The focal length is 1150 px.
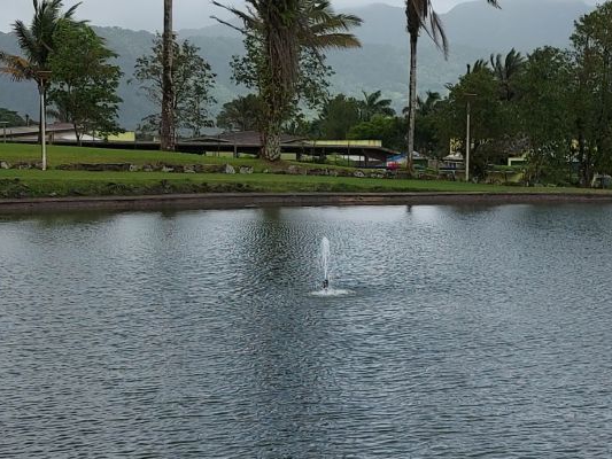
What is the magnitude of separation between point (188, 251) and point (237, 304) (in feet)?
18.4

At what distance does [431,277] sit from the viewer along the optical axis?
14.0 metres

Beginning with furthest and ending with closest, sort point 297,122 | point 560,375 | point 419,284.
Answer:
point 297,122
point 419,284
point 560,375

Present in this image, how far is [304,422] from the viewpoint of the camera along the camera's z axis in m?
6.77

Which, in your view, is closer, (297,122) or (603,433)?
(603,433)

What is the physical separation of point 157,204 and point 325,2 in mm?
22730

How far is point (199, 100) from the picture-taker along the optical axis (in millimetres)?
68014

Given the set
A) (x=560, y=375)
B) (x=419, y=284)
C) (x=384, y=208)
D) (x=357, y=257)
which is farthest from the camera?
(x=384, y=208)

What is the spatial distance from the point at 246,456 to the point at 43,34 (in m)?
49.3

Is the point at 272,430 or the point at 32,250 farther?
the point at 32,250

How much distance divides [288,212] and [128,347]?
58.0ft

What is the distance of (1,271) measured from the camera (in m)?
14.5

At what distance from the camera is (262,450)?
20.4 ft

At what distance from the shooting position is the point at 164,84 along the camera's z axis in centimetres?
4395

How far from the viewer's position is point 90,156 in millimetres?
39516

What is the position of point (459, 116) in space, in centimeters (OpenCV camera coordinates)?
(772, -563, 5674)

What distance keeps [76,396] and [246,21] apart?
36.6 meters

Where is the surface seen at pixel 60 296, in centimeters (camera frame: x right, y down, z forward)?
(-254, 70, 1220)

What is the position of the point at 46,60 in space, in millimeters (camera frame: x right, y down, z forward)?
(-11859, -7804, 53895)

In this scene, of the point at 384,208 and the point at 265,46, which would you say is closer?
the point at 384,208

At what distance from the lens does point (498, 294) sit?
12.3 metres

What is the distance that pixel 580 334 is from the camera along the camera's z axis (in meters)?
9.75

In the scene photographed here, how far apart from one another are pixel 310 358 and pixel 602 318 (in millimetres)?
3339
